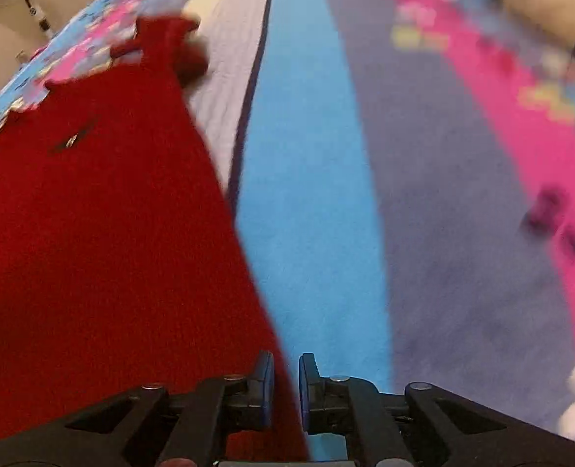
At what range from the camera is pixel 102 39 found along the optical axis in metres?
0.723

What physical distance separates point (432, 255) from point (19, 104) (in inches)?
33.93

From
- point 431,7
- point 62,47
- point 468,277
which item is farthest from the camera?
point 62,47

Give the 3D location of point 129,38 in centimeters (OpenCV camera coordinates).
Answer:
(-32.6, -41.9, 64.4)

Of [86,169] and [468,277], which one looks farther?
[86,169]

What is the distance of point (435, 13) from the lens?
490mm

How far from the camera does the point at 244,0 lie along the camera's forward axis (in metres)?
0.637

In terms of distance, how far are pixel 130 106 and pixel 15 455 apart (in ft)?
1.345

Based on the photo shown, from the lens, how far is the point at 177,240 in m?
0.253

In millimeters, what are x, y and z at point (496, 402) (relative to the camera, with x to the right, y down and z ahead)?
(117, 90, 164)

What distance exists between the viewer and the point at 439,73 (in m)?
0.361

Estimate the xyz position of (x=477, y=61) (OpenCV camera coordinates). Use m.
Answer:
(0.231, -0.219, 0.377)

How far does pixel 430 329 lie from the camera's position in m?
0.197

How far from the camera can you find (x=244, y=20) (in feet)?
1.815

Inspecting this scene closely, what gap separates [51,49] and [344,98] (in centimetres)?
102.6

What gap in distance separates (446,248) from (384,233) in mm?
43

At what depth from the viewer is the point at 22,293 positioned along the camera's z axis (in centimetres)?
25.1

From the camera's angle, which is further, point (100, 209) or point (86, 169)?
point (86, 169)

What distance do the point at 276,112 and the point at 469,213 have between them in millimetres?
204

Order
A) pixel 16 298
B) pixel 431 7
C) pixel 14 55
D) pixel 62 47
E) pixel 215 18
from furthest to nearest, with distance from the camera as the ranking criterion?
pixel 14 55, pixel 62 47, pixel 215 18, pixel 431 7, pixel 16 298

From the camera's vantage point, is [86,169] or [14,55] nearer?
[86,169]

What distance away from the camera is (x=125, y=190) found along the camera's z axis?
0.299 m

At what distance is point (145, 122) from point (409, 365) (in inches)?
13.08
